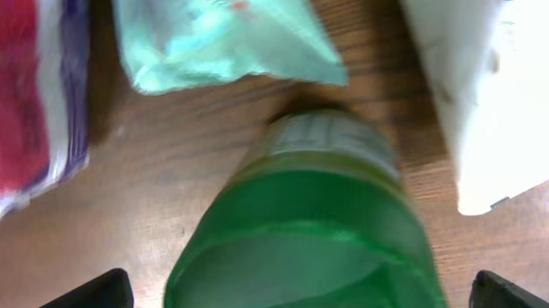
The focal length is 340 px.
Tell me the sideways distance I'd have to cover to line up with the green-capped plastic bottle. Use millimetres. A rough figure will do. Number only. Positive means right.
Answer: +2
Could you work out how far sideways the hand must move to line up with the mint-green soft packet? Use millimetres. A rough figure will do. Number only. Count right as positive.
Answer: -24
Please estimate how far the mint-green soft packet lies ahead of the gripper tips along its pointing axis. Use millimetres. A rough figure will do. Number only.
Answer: 27
